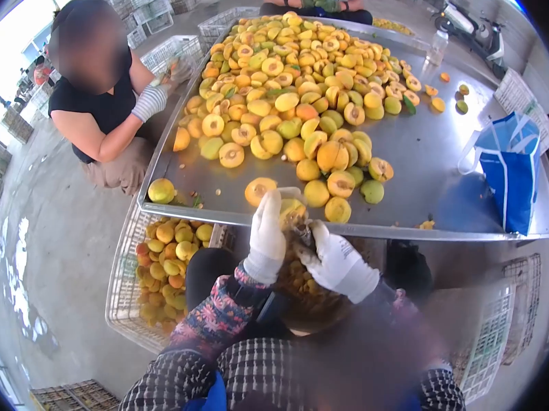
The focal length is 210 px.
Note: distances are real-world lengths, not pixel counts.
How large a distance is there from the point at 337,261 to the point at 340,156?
22.9cm

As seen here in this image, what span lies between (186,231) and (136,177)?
25.8cm

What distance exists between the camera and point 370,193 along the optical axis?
437mm

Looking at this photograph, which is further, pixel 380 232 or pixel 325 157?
pixel 325 157

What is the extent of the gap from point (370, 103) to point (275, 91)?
0.278 m

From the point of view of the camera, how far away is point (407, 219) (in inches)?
16.86

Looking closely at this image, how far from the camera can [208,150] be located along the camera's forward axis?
18.74 inches

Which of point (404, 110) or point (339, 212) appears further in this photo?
point (404, 110)

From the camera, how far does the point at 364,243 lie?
652 mm

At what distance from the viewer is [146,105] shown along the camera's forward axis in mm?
462

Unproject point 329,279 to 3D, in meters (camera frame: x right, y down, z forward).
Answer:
(0.081, 0.108, 0.287)

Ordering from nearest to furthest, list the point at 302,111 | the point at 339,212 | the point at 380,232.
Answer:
the point at 380,232 < the point at 339,212 < the point at 302,111

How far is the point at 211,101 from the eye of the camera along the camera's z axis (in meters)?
0.497

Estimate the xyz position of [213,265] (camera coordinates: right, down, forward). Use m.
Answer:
(-0.123, 0.124, 0.409)

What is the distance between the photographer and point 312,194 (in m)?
0.443

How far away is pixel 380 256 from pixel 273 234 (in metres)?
0.403

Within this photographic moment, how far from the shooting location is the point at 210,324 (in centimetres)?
28.8

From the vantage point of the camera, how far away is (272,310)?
30.6 cm

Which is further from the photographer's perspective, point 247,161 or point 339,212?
point 247,161

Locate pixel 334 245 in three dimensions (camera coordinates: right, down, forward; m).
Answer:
(0.089, 0.058, 0.298)

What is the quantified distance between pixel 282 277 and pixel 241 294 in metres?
0.306

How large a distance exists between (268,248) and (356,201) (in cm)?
26.7

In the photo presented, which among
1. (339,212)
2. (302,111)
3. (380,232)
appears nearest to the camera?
(380,232)
